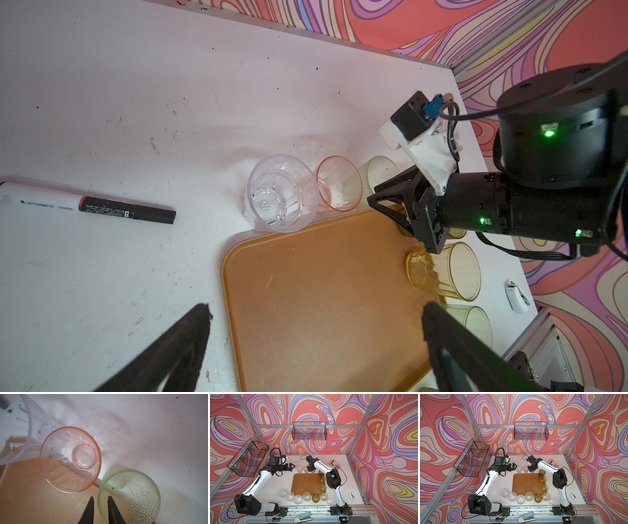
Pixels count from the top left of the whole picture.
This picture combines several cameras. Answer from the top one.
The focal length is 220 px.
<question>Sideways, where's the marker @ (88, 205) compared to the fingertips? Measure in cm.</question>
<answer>22.6 to the left</answer>
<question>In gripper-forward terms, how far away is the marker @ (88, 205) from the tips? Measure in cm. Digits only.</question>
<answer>13.4</answer>
